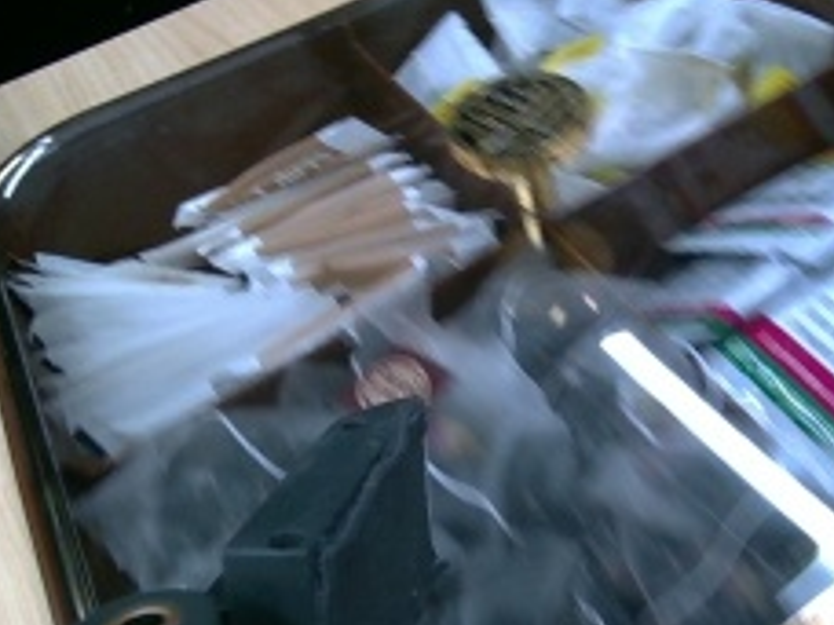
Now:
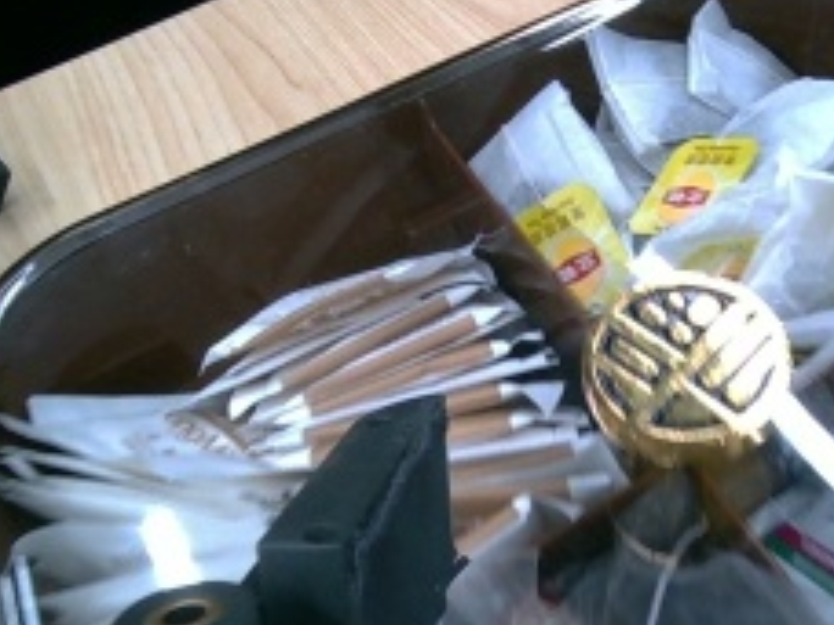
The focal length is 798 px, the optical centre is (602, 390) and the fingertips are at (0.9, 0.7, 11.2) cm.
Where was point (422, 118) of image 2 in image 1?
[347, 42]
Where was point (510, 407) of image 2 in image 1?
[413, 217]
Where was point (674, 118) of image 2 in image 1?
[546, 33]
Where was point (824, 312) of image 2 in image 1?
[651, 136]
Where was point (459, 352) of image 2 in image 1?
[378, 198]
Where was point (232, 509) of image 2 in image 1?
[199, 288]
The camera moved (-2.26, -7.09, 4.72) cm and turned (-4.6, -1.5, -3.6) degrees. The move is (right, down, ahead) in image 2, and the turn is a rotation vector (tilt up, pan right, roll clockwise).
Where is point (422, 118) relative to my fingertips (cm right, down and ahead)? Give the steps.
Match in image 1: (347, 42)
Lens distortion: small
Without the rotation = (347, 42) rotated by (4.6, 1.5, 3.6) degrees = (385, -50)
Disparity in y = -50 - 118 = -168 px
Pixels from centre = -50 - 390 = -440 px
Depth = (focal length · move down - pixels from centre · move ahead) / disparity = (798 · (-7.09) - (-440) · 4.72) / (-168) = (-5657.82 - (-2076.8)) / (-168) = -3581.02 / (-168) = 21.3 cm
Right of the camera = (x - centre x) · depth / focal length = (422 - 602) · 21.3 / 798 = -4.8 cm
Down from the camera = (y - centre y) · depth / focal length = (118 - 390) · 21.3 / 798 = -7.3 cm
From the fingertips = (right, down, depth) - fingertips = (-4.8, -7.3, 21.3) - (0.9, 0.7, 11.2) = (-5.7, -8.0, 10.1) cm
Between the fingers? no
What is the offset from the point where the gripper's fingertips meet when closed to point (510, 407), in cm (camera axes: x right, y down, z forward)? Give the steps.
Match in image 1: (413, 217)
Lens distortion: small
Without the rotation = (413, 217) rotated by (4.6, 1.5, 3.6) degrees = (445, 139)
Disparity in y = 139 - 407 = -268 px
Pixels from centre = 139 - 390 = -251 px
Depth = (focal length · move down - pixels from centre · move ahead) / disparity = (798 · (-7.09) - (-251) · 4.72) / (-268) = (-5657.82 - (-1184.72)) / (-268) = -4473.1 / (-268) = 16.7 cm
Right of the camera = (x - centre x) · depth / focal length = (510 - 602) · 16.7 / 798 = -1.9 cm
Down from the camera = (y - centre y) · depth / focal length = (407 - 390) · 16.7 / 798 = 0.4 cm
From the fingertips = (right, down, depth) - fingertips = (-1.9, 0.4, 16.7) - (0.9, 0.7, 11.2) = (-2.8, -0.3, 5.5) cm
Between the fingers? no
